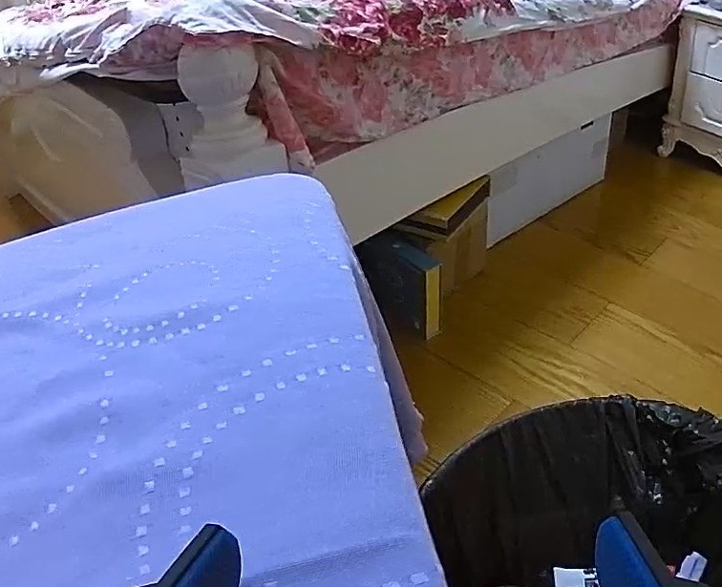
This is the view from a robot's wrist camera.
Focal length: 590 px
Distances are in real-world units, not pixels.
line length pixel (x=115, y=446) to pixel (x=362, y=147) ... 73.0 cm.
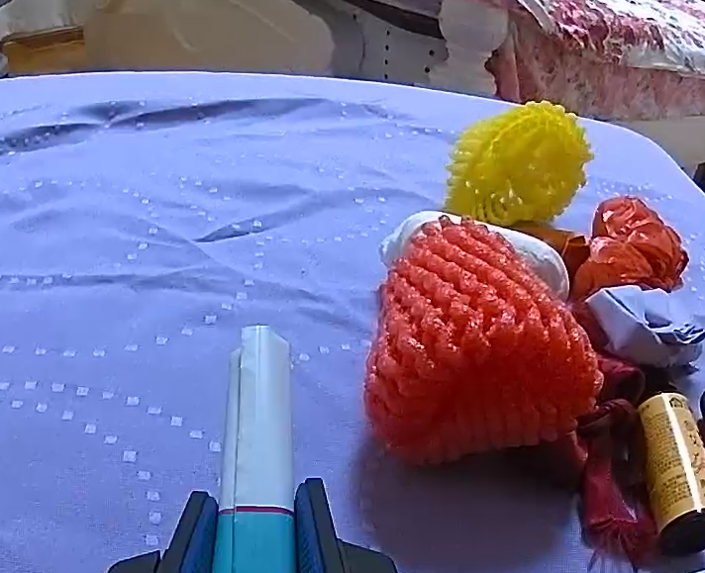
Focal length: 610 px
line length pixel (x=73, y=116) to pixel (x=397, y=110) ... 21.2 cm.
